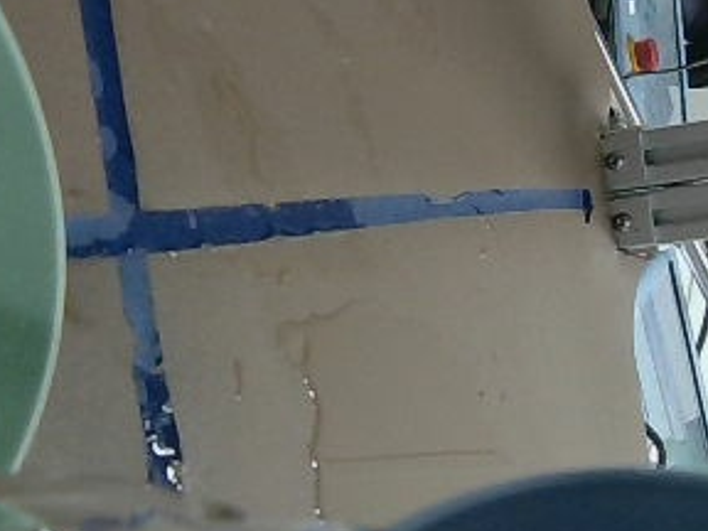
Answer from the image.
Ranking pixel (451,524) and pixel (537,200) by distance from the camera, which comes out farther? pixel (537,200)
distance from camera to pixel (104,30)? 10.6 inches
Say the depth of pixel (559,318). 20.2 inches
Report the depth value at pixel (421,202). 15.8 inches
